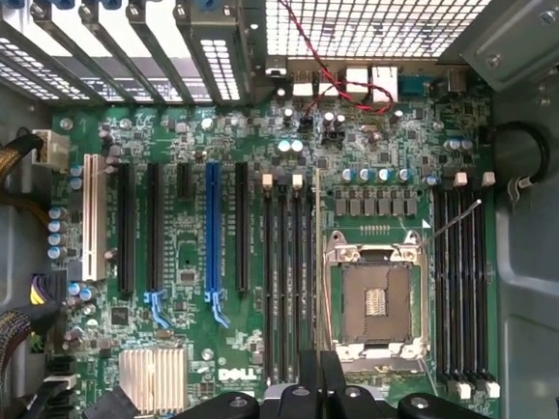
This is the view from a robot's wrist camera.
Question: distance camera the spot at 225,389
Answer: Approximately 26.8 cm.

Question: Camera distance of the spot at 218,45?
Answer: Its depth is about 19.1 cm.

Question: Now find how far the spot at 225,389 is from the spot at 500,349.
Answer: Roughly 20.2 cm in a straight line.

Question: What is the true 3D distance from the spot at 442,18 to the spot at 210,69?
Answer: They're about 12.8 cm apart.

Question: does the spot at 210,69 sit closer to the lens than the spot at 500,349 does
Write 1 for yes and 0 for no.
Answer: 1

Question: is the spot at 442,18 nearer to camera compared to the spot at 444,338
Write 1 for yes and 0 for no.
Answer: 1

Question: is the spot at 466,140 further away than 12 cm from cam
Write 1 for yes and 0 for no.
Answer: 1

